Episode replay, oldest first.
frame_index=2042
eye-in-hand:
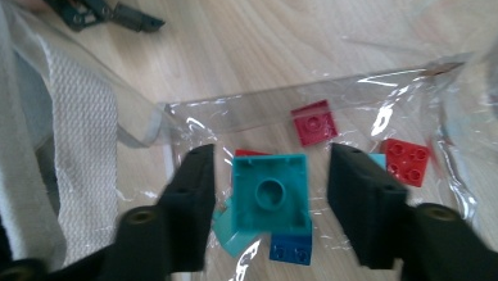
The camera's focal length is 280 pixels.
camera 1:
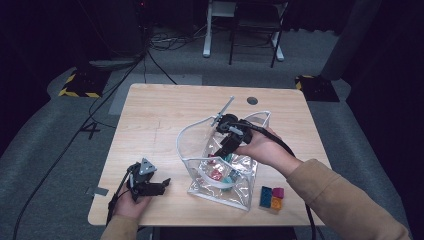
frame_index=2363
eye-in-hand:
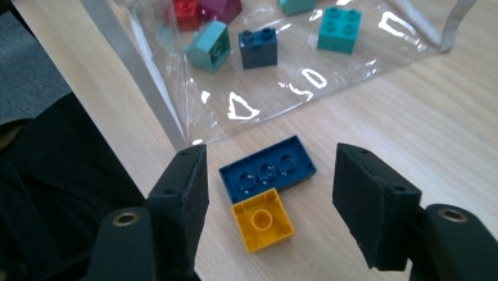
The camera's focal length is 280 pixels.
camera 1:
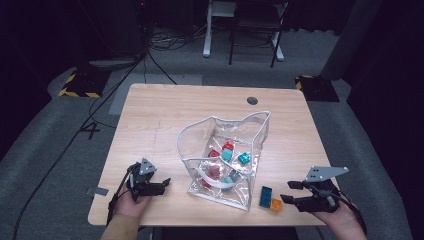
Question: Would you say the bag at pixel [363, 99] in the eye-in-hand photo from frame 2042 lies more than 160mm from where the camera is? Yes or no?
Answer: yes

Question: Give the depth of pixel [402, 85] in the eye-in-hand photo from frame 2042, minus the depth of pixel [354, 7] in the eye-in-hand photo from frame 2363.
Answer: -39mm

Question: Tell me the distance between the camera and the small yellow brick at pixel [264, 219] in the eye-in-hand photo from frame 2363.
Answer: 188mm

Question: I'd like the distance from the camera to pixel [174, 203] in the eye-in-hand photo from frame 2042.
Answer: 72mm

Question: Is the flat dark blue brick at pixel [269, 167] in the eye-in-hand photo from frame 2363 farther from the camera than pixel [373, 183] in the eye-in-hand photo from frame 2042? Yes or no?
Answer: yes

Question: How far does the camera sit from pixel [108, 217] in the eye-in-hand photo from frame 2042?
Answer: 134mm

